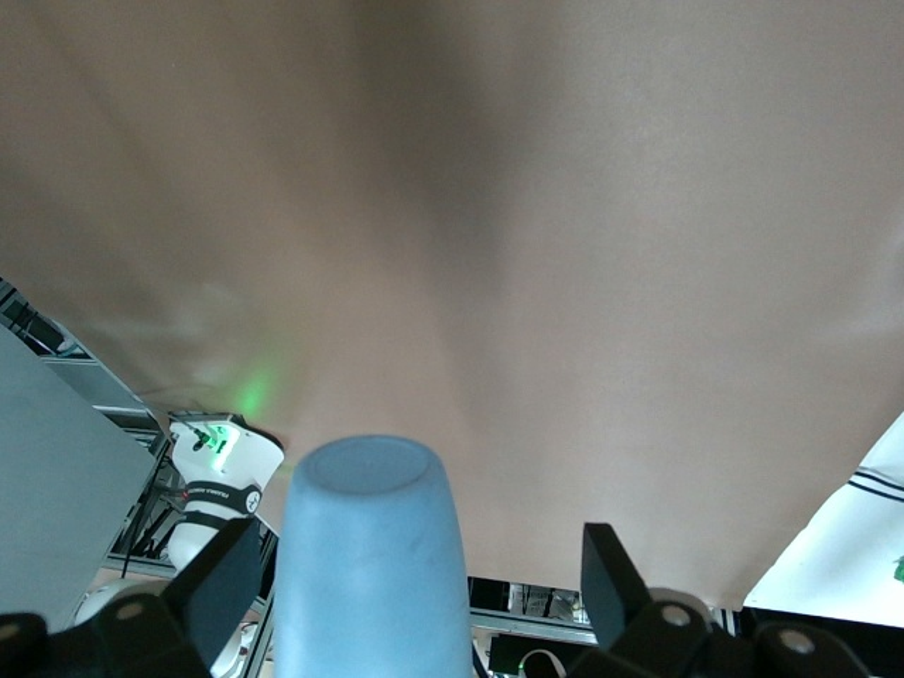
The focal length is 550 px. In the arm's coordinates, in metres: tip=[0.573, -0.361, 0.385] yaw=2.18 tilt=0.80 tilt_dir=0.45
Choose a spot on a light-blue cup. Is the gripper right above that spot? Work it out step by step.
Light-blue cup: pixel (372, 579)
Spot straight below the gripper: (521, 43)
Error right in the image: about -0.007 m
Error up in the image: about 0.029 m (as if seen from straight overhead; perspective puts the point's pixel below the landing spot)
Image right, in the arm's axes = (cos(yaw), sin(yaw)) = (cos(2.18), sin(2.18)) = (-0.572, 0.820)
Image up, in the arm's axes = (-sin(yaw), cos(yaw)) = (-0.820, -0.572)
Move = error right * image right + error up * image up = -0.007 * (-0.572, 0.820) + 0.029 * (-0.820, -0.572) = (-0.020, -0.022) m
Target = tip + move = (0.573, -0.361) + (-0.020, -0.022) = (0.553, -0.383) m
Length of the move = sqrt((-0.020)^2 + (-0.022)^2) = 0.030 m
Lined up (within 0.02 m)? 0.030 >= 0.02, so no
